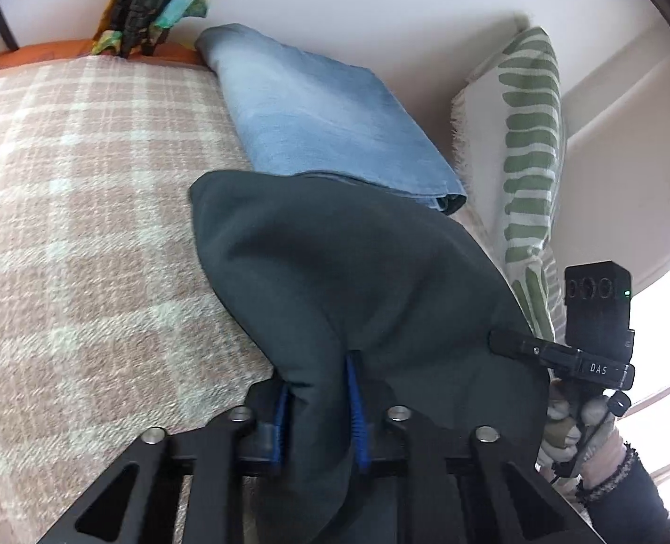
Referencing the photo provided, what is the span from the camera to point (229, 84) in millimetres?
167

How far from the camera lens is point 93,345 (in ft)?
0.238

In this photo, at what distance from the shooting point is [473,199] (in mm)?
487

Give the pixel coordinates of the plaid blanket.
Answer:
[66, 206]

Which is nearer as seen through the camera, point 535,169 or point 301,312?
point 301,312

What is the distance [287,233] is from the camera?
11.3 centimetres

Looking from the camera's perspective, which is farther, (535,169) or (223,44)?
(535,169)

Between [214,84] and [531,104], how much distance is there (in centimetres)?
51.4

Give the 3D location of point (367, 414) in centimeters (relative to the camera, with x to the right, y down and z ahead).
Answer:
(1.0, 4.2, 7.8)

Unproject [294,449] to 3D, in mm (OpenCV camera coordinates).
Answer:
(-13, 58, 82)

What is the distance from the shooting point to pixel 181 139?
5.37 inches

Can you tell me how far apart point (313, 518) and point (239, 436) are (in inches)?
1.97

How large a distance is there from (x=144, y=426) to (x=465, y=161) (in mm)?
571

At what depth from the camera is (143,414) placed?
0.074 metres

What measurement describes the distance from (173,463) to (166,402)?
30mm

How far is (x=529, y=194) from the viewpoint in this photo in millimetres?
419

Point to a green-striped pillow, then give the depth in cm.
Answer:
[528, 136], 39.3 cm

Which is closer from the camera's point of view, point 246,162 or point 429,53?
point 246,162

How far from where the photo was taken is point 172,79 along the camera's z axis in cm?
16.4
